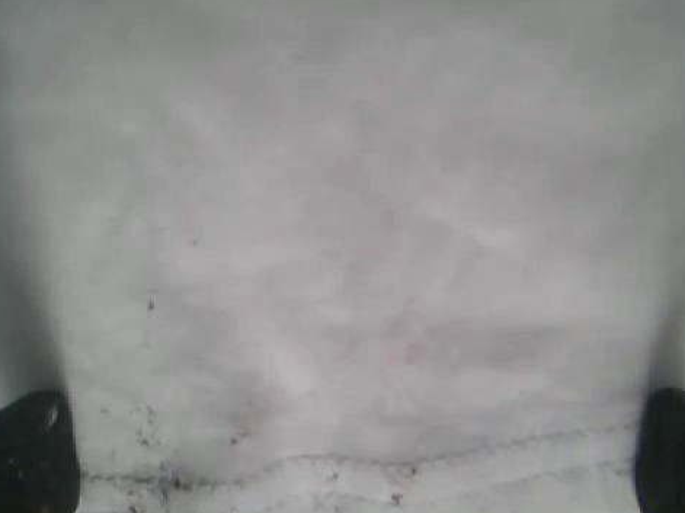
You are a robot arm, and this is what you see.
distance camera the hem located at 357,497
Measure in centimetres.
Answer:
12.8
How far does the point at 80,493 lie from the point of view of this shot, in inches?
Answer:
5.0
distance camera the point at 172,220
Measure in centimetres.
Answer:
11.3
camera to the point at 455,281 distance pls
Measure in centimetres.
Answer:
11.7
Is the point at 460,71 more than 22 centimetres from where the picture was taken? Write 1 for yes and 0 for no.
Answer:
0
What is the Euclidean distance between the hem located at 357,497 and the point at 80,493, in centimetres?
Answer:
4.8
